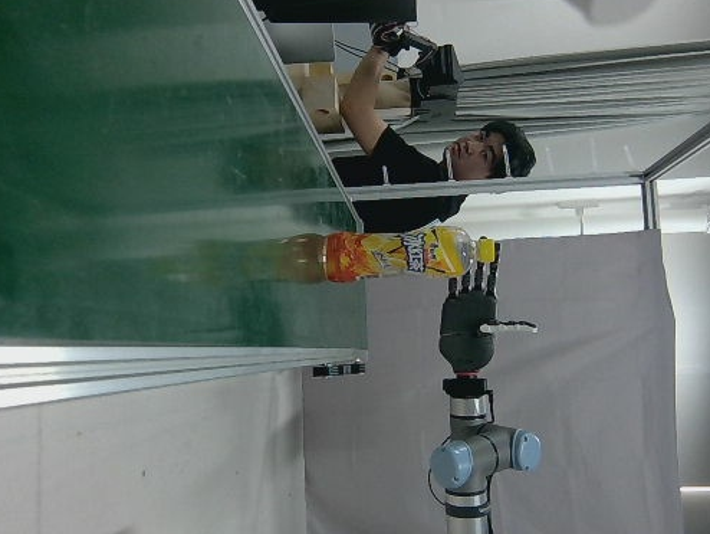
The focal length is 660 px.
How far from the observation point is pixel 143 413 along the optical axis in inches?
30.47

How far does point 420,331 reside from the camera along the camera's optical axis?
1.701 metres

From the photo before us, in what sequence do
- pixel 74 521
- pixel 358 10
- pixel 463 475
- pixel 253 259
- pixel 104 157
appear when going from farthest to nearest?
pixel 358 10, pixel 463 475, pixel 74 521, pixel 253 259, pixel 104 157

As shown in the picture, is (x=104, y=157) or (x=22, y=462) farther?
(x=22, y=462)

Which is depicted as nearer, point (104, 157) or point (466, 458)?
point (104, 157)

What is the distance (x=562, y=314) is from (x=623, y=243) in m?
0.240

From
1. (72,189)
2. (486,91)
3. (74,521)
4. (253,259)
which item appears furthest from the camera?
(486,91)

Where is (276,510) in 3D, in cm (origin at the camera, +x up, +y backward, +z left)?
(-50.5, -137.5, 16.2)

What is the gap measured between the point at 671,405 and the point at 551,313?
1.211 feet

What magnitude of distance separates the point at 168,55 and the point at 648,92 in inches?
114.13

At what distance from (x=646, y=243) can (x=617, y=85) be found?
4.492 ft

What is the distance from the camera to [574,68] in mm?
2718

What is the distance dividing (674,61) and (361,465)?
2.029 metres

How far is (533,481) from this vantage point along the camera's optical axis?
1.636m

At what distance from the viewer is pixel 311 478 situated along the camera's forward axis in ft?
5.544

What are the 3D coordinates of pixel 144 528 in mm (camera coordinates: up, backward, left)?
(-298, -758, 240)

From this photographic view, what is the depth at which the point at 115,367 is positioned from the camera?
0.866ft

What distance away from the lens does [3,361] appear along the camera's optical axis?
0.196 metres

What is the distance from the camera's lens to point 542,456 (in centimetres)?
164.1

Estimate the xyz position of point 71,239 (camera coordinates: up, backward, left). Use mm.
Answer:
(10, -238, 100)

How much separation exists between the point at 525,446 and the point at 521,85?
197.8 cm

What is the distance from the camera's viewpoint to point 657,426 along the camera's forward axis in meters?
1.621

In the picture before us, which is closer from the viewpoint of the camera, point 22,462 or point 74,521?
point 22,462
